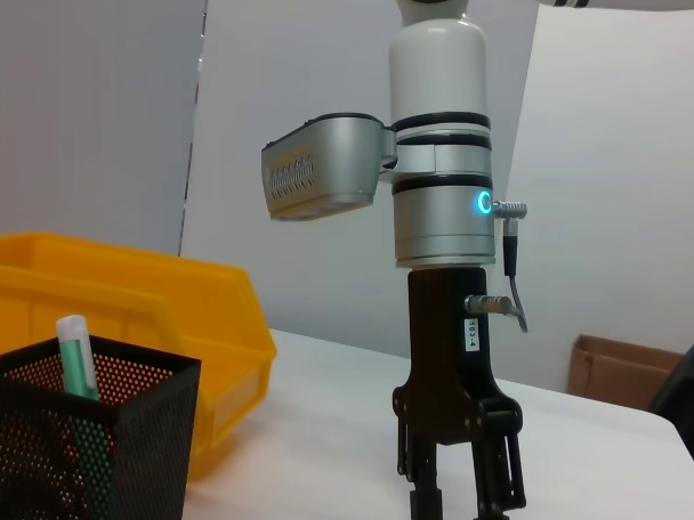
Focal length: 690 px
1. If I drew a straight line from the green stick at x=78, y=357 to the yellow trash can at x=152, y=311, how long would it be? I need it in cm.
8.1 centimeters.
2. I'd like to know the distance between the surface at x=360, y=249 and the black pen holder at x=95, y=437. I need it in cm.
63.3 centimeters.
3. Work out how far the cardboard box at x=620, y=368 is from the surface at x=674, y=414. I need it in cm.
48.0 centimeters.
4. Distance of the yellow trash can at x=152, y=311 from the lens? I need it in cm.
40.9 centimeters.
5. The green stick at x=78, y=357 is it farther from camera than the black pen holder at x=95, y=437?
Yes.
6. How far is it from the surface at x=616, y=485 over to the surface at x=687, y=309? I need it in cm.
251.2 centimeters.
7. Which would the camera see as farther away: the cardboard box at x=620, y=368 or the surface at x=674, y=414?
The cardboard box at x=620, y=368.
